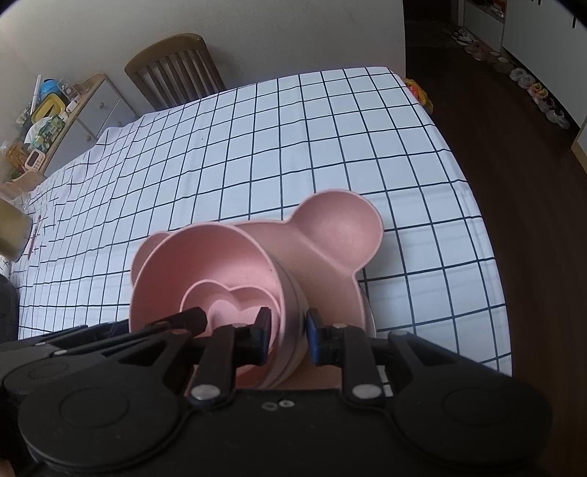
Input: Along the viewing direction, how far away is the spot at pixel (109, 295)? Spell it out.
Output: thirteen inches
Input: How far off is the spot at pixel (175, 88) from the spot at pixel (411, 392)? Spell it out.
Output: fifty-one inches
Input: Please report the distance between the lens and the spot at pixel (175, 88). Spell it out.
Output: thirty-nine inches
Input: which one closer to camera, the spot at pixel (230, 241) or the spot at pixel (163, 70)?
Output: the spot at pixel (230, 241)
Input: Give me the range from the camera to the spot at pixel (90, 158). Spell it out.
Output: nineteen inches
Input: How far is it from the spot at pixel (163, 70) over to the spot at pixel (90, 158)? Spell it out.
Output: twenty-seven inches
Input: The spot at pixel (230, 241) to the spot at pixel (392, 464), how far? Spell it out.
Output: five inches
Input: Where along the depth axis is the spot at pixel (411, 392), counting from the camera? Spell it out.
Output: two inches
